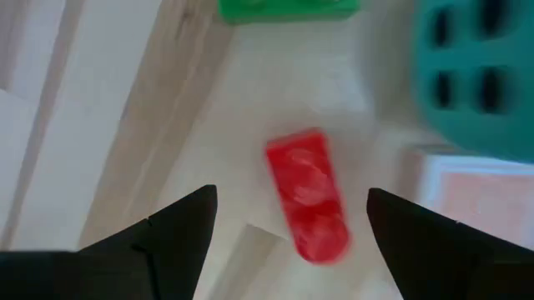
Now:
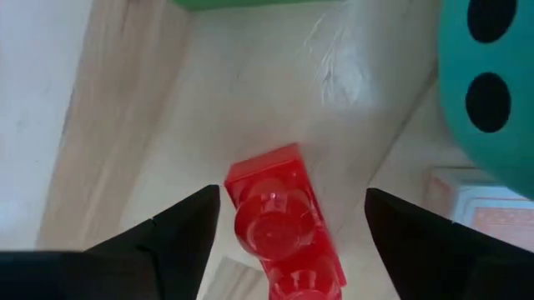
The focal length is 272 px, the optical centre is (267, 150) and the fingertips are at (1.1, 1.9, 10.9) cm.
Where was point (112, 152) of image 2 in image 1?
[160, 134]
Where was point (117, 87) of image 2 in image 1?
[168, 82]
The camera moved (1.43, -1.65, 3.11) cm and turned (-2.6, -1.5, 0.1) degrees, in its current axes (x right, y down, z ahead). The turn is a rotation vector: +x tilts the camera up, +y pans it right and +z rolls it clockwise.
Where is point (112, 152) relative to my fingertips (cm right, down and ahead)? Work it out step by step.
In image 1: (160, 134)
Lens distortion: small
Corrected for the turn = (160, 134) rotated by (2.6, 1.5, -0.1) degrees = (168, 122)
Shift in x = 168 − 112 = 56 px
Pixels from centre = 168 − 267 = -99 px
Depth = (focal length × move right − pixels from centre × move ahead) ÷ shift = (272 × 1.43 − (-99) × 3.11) ÷ 56 = (388.96 − (-307.89)) ÷ 56 = 696.85 ÷ 56 = 12.4 cm
Right of the camera = (x − centre x) × depth ÷ focal length = (112 − 267) × 12.4 ÷ 272 = -7.1 cm
Down from the camera = (y − centre y) × depth ÷ focal length = (152 − 150) × 12.4 ÷ 272 = 0.1 cm
From the fingertips = (right, down, depth) − fingertips = (-7.1, 0.1, 12.4) − (1.1, 1.9, 10.9) = (-8.2, -1.8, 1.5) cm
Between the fingers? no
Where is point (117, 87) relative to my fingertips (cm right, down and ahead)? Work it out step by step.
In image 1: (168, 82)
Lens distortion: small
Corrected for the turn = (168, 82) rotated by (2.6, 1.5, -0.1) degrees = (175, 70)
Shift in x = 175 − 117 = 58 px
Pixels from centre = 175 − 267 = -92 px
Depth = (focal length × move right − pixels from centre × move ahead) ÷ shift = (272 × 1.43 − (-92) × 3.11) ÷ 58 = (388.96 − (-286.12)) ÷ 58 = 675.08 ÷ 58 = 11.6 cm
Right of the camera = (x − centre x) × depth ÷ focal length = (117 − 267) × 11.6 ÷ 272 = -6.4 cm
Down from the camera = (y − centre y) × depth ÷ focal length = (87 − 150) × 11.6 ÷ 272 = -2.7 cm
From the fingertips = (right, down, depth) − fingertips = (-6.4, -2.7, 11.6) − (1.1, 1.9, 10.9) = (-7.5, -4.6, 0.7) cm
Between the fingers? no
